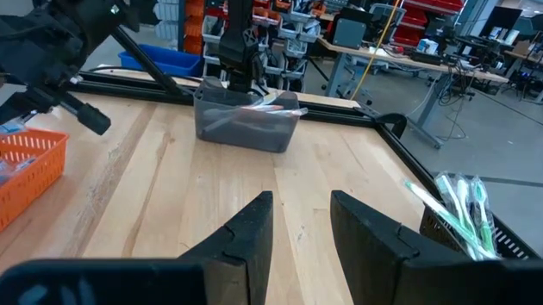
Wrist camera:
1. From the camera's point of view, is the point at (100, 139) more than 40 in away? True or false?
false
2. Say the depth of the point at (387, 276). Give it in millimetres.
roughly 62 mm
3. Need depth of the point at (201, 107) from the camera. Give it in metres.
roughly 0.497 m
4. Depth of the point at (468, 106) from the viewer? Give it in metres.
roughly 4.360 m
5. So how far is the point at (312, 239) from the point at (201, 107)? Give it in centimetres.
roughly 29.6 cm
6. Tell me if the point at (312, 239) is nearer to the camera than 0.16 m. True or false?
false
